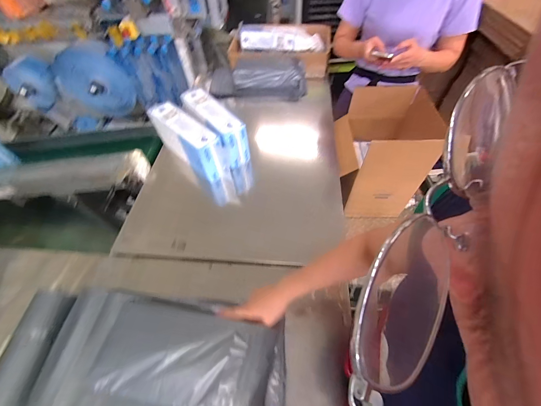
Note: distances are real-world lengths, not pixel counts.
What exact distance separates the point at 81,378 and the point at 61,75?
1675mm

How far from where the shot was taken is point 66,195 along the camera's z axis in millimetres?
945

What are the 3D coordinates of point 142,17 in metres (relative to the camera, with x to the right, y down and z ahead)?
(-0.644, -0.936, 1.253)

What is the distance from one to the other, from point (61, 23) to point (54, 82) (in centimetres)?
35.4

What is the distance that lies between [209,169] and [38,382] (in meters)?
0.639

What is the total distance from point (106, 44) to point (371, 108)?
4.928 ft

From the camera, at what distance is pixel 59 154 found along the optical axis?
39.08 inches

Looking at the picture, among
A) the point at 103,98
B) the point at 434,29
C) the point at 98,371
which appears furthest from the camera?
the point at 103,98

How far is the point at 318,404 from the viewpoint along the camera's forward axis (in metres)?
0.530

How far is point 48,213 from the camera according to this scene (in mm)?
1687

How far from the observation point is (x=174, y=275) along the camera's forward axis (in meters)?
0.753

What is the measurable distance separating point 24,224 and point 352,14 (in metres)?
2.171

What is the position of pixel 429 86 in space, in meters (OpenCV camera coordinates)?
(1.059, -0.776, 1.657)

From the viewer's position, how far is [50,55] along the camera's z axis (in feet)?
4.429

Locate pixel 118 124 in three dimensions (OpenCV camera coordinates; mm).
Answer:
(-1071, -556, 1750)

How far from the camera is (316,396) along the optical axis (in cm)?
54.2

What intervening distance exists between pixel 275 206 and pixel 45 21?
4.734ft

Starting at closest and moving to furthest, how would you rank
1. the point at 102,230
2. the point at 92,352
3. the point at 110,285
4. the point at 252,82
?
1. the point at 92,352
2. the point at 110,285
3. the point at 252,82
4. the point at 102,230

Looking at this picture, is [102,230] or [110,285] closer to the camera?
[110,285]

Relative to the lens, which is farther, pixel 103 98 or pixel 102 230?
pixel 102 230

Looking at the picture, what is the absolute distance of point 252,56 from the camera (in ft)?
4.169

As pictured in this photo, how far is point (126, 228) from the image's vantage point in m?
0.804
